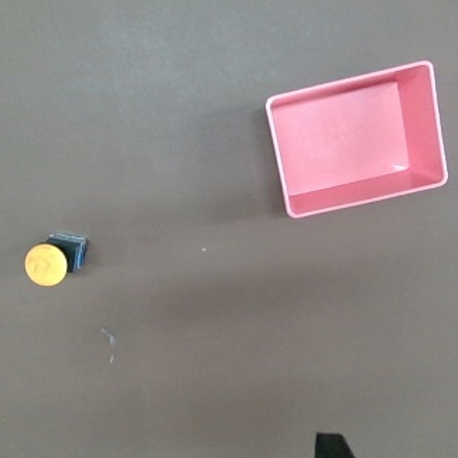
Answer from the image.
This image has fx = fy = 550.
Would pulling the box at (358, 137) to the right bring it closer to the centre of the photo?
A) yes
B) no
B)
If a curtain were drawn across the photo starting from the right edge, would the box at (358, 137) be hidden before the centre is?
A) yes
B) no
A)
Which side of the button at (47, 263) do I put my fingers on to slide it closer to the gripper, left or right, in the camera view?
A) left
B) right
A)
